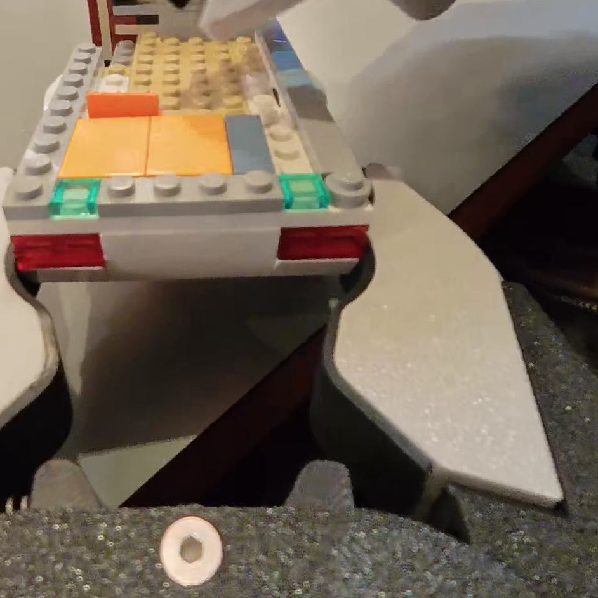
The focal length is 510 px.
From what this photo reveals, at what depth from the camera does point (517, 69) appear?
19.4cm

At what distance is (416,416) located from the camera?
2.94 inches

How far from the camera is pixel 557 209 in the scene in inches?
8.06

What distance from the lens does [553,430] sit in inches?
3.03

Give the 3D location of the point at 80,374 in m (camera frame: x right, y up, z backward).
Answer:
(-0.059, -0.019, -0.133)

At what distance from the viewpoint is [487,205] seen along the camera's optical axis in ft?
0.563

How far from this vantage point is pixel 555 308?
0.184 m

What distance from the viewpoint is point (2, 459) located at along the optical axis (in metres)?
0.065

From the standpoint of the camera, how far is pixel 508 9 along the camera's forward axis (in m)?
0.215

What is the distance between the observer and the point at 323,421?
8.3cm
